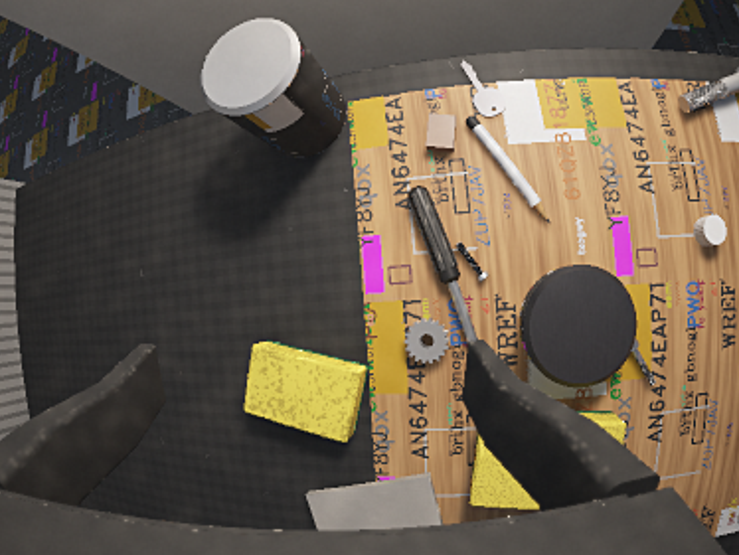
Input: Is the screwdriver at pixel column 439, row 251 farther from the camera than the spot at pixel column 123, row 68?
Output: no
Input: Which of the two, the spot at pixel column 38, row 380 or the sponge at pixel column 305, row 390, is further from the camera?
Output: spot at pixel column 38, row 380
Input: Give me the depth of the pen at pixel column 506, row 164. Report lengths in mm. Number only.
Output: 306
